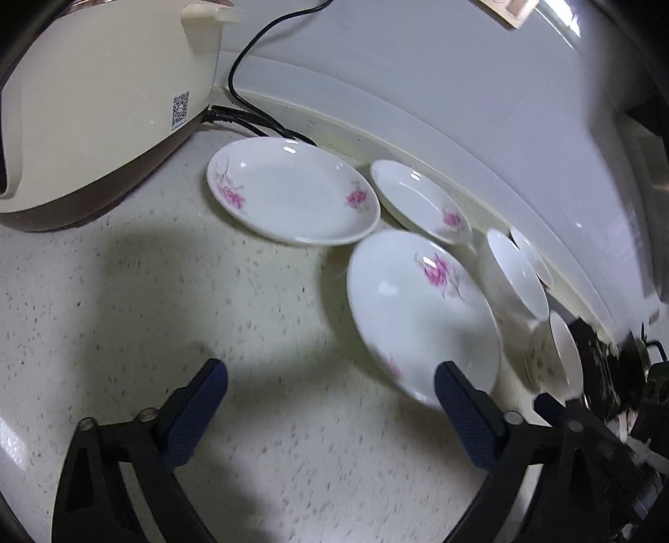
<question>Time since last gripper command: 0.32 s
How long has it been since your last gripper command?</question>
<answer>0.32 s</answer>
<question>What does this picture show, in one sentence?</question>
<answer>It shows flowered white plates and bowls on a speckled counter beside a cream appliance, seen from above my gripper.</answer>
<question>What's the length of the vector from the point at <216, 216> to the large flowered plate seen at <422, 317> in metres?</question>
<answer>0.194 m</answer>
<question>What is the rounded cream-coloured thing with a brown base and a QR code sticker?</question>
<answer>It is a kitchen appliance that looks like a rice cooker.</answer>
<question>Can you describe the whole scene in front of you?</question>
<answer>White plates with pink flowers and some white bowls sit on a pale speckled countertop against a light wall. A cream-coloured appliance with a brown base stands at the upper left, with black cords behind it. The dark fingers of my gripper show at the bottom of the view.</answer>
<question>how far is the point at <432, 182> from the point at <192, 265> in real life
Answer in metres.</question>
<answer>0.319 m</answer>
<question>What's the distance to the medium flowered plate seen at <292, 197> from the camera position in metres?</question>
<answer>0.243 m</answer>
